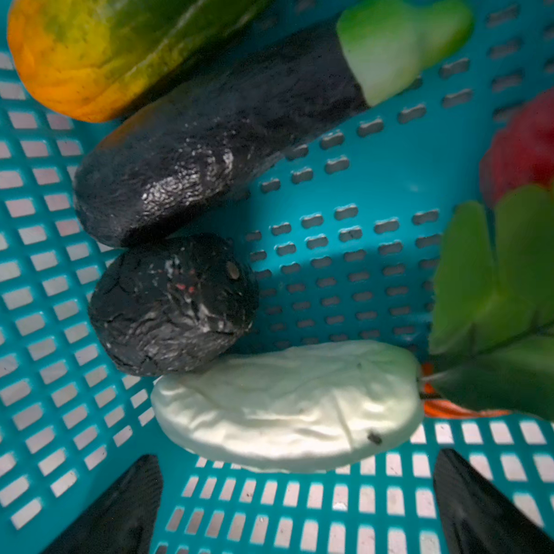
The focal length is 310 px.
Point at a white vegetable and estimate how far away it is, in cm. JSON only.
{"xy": [304, 408], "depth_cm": 11.7}
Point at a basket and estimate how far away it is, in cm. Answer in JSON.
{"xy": [0, 422], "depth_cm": 12.1}
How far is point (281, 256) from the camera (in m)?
0.152
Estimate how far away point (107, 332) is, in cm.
12.3
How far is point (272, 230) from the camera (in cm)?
15.0
